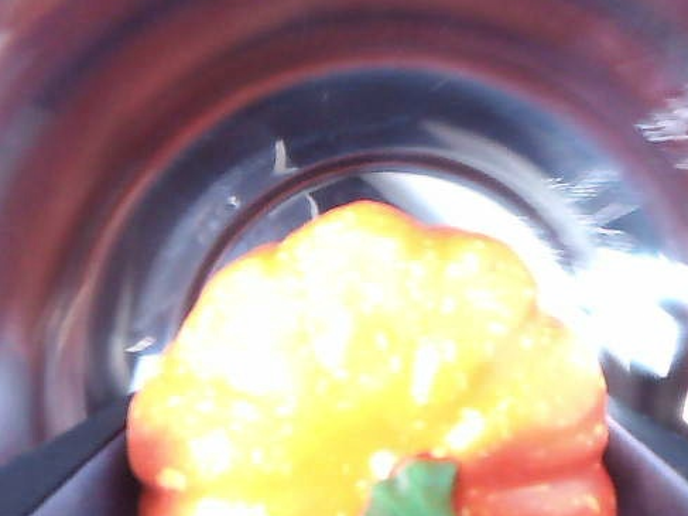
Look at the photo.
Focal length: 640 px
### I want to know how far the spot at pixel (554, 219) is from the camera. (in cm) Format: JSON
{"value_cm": 19.7}

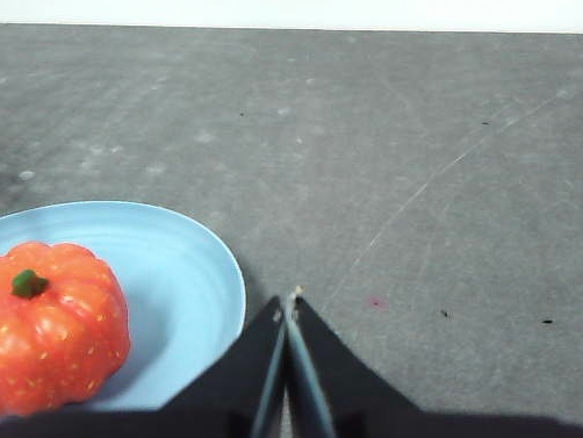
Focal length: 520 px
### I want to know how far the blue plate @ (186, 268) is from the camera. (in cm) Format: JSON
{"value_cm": 31.0}

